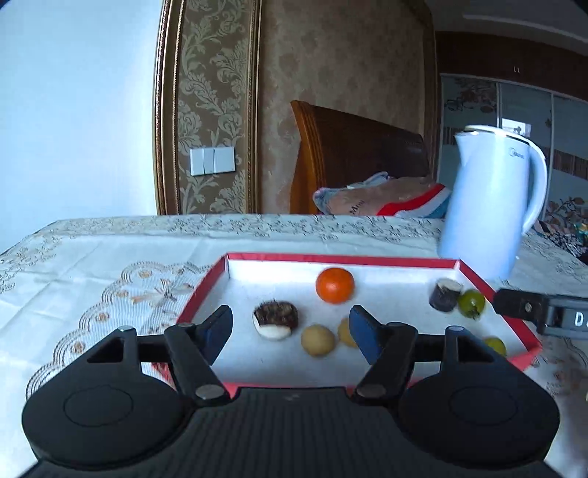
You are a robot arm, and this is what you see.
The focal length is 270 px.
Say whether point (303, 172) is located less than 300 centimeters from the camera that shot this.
Yes.
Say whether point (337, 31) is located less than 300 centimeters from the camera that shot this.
Yes.
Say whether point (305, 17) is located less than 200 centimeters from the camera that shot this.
Yes.
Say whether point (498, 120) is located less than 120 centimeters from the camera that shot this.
No.
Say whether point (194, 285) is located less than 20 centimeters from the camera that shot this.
No.
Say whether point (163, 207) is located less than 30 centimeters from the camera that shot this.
No.
